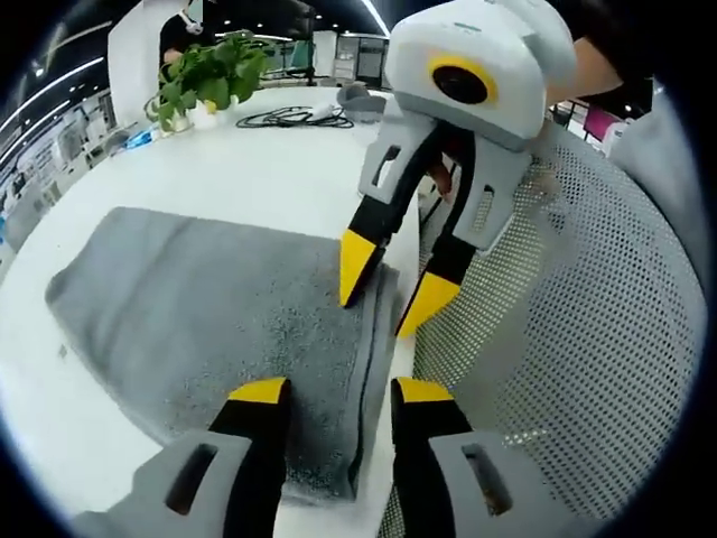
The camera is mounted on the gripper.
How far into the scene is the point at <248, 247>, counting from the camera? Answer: about 6.9 in
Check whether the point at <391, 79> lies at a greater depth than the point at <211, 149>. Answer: no
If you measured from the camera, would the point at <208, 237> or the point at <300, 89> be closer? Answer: the point at <208, 237>
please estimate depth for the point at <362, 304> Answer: about 6.0 in
